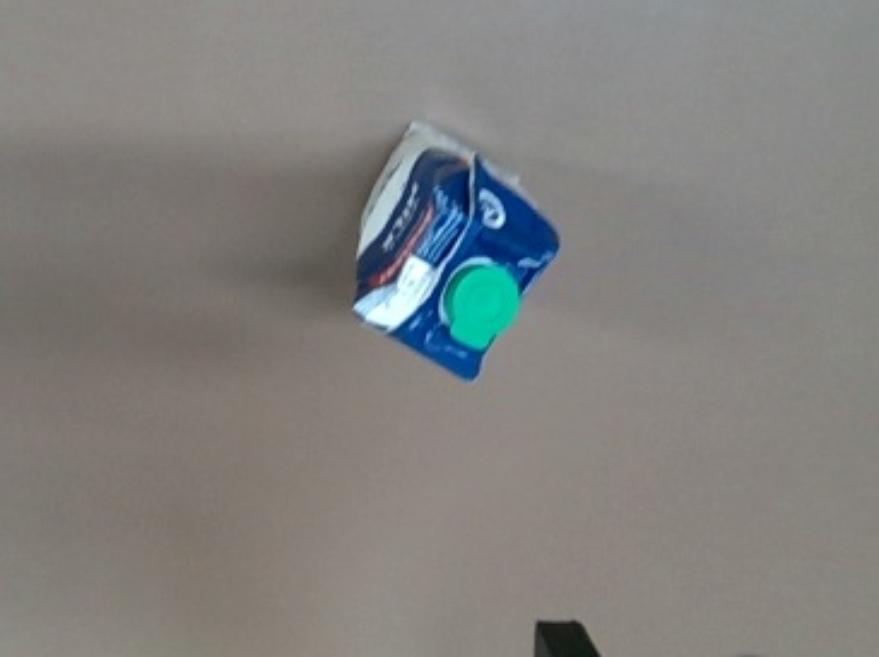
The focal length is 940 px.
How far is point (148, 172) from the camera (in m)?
0.591
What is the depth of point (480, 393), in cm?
61.9
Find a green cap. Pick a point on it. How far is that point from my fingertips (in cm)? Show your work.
Where the fingertips would meet: at (259, 638), depth ~ 16.4 cm
Green cap: at (485, 289), depth ~ 39.0 cm
Forward = object depth - fingertip depth = 39.0 - 16.4 = 22.6 cm
Right of the fingertips ~ 7.9 cm
Down from the fingertips ~ -6.4 cm
Distance = sqrt(forward**2 + right**2 + down**2) = sqrt(22.6**2 + 7.9**2 + (-6.4)**2) = 24.8 cm
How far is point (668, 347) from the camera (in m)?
0.604
